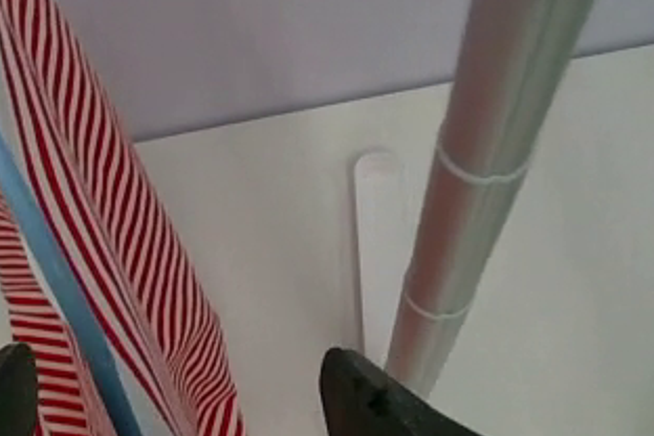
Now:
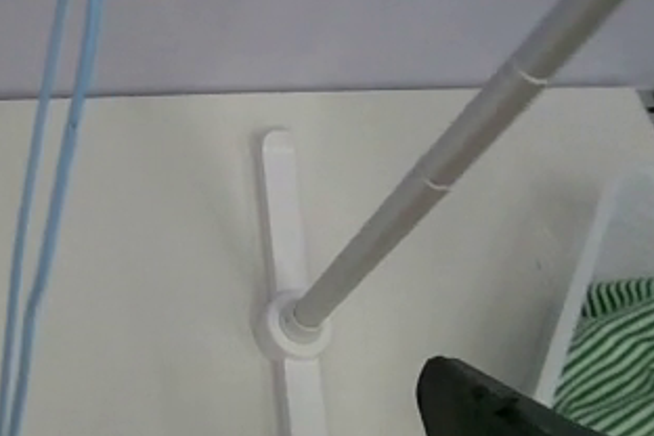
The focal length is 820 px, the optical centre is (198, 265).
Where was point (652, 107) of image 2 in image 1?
out of view
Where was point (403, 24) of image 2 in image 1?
out of view
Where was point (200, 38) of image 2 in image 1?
[245, 52]
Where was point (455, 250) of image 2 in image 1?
out of view
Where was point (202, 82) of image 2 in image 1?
[275, 100]
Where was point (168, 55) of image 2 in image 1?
[214, 78]
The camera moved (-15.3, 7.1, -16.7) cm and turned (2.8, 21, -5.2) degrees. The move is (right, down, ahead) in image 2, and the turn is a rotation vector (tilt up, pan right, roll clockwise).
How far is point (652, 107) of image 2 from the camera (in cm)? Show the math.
In image 1: out of view, so can't triangulate
Depth ≈ 94.7 cm
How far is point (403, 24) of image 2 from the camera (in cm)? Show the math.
In image 1: out of view, so can't triangulate
Depth ≈ 72.4 cm
